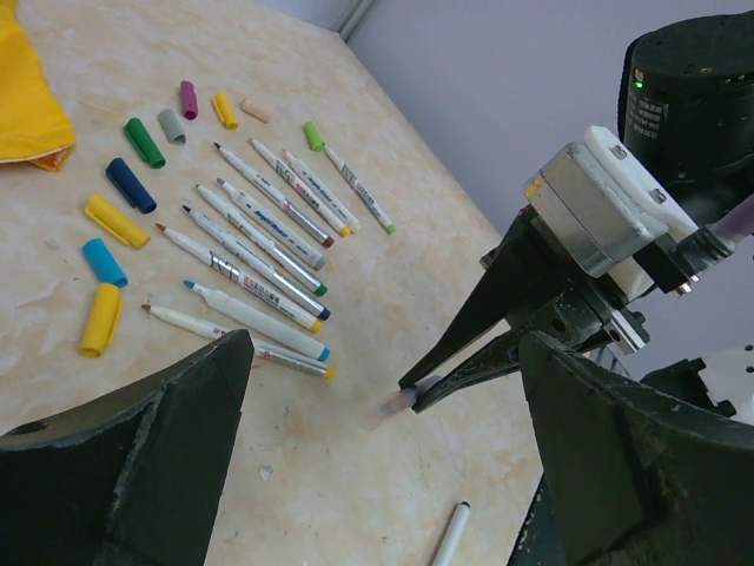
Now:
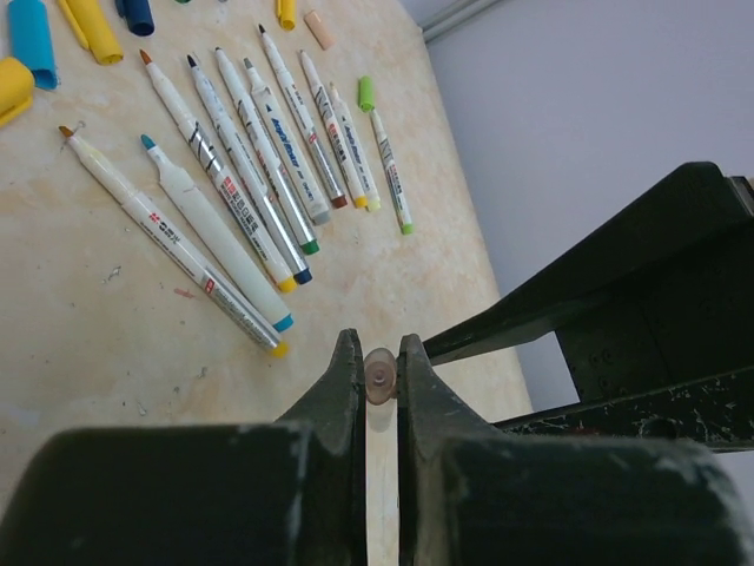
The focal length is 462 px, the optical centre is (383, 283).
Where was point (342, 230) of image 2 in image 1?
[339, 261]
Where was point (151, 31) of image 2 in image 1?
[155, 206]
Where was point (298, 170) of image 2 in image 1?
[288, 238]
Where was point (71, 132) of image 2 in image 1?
[149, 306]
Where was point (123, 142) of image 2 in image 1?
[175, 291]
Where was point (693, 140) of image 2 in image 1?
[610, 29]
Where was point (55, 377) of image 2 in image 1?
hidden
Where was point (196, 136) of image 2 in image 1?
[214, 260]
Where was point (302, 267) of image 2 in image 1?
[320, 308]
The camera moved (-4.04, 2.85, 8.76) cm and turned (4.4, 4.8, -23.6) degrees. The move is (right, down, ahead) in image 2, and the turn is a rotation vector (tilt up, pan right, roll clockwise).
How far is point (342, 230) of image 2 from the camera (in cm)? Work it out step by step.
Same point in image 1: (339, 261)
Lens distortion: small
Corrected for the turn = (339, 261) rotated by (-4.4, -4.8, 23.6) degrees = (306, 272)
Parallax in y = 272 − 230 = 42 px
Pixels from centre = 272 − 283 = -11 px
Depth = (focal length × move down − pixels from centre × move ahead) ÷ parallax = (462 × 2.85 − (-11) × 8.76) ÷ 42 = (1316.7 − (-96.36)) ÷ 42 = 1413.06 ÷ 42 = 33.6 cm
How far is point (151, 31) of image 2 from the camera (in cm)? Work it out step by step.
Same point in image 1: (155, 206)
Lens distortion: small
Corrected for the turn = (155, 206) rotated by (-4.4, -4.8, 23.6) degrees = (155, 144)
Parallax in y = 144 − 31 = 113 px
Pixels from centre = 144 − 283 = -139 px
Depth = (focal length × move down − pixels from centre × move ahead) ÷ parallax = (462 × 2.85 − (-139) × 8.76) ÷ 113 = (1316.7 − (-1217.64)) ÷ 113 = 2534.34 ÷ 113 = 22.4 cm
